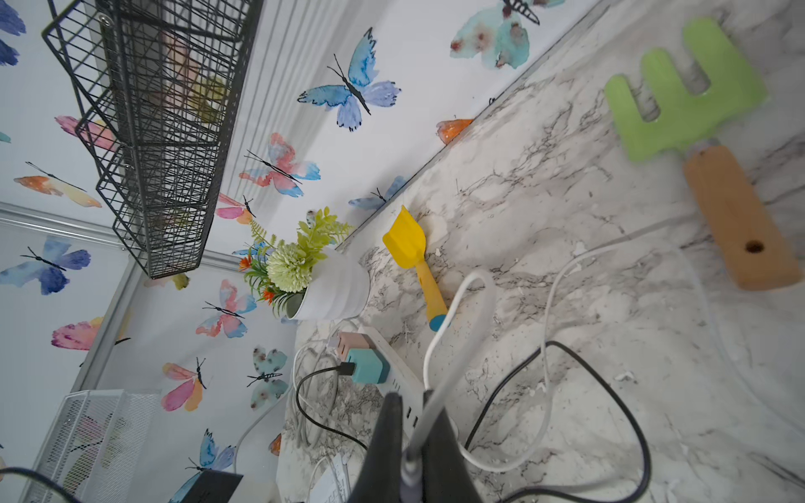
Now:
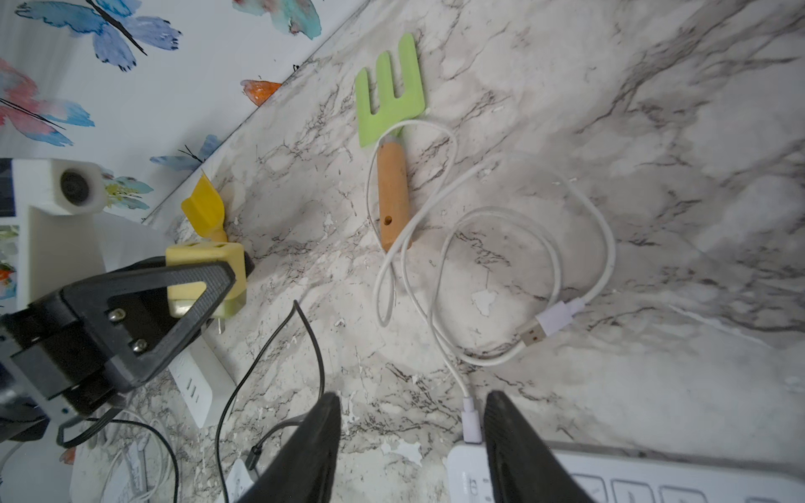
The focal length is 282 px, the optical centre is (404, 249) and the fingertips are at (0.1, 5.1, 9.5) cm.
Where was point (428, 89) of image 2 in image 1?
[762, 72]
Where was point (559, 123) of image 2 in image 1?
out of view
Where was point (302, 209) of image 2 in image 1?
[533, 238]
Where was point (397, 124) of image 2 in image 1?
[706, 125]
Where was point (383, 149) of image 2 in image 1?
[704, 156]
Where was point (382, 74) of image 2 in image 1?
[655, 74]
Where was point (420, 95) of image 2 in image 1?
[752, 81]
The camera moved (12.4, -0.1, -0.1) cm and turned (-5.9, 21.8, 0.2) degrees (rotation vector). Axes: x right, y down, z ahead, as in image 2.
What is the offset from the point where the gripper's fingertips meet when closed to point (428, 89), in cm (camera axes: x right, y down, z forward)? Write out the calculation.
Match in image 1: (762, 72)
Lens distortion: small
With the camera's turn undone = (762, 72) rotated by (5.9, -21.8, -0.2) degrees = (577, 89)
Disparity in x = 577 - 428 = 149 px
Pixels from centre = 577 - 404 = 173 px
Depth = (focal length · move right - pixels from centre · move ahead) / disparity = (282 · 12.4 - 173 · (-0.1)) / 149 = (3496.8 - (-17.3)) / 149 = 3514.1 / 149 = 23.6 cm
Right of the camera ≈ 2.0 cm
Down from the camera ≈ -12.5 cm
Offset = (right, down, depth) - fingertips = (2.0, -12.5, 23.6) - (0.1, 5.1, 9.5) = (1.9, -17.6, 14.1) cm
Would closing now pinch that exact spot? no
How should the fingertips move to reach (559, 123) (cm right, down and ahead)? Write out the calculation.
Match in image 1: out of view, so can't triangulate
Depth by eye ≈ 17.5 cm
Right of the camera ≈ 9.6 cm
Down from the camera ≈ -7.3 cm
Offset = (right, down, depth) - fingertips = (9.6, -7.3, 17.5) - (0.1, 5.1, 9.5) = (9.5, -12.4, 8.0) cm
Would closing now pinch that exact spot? no
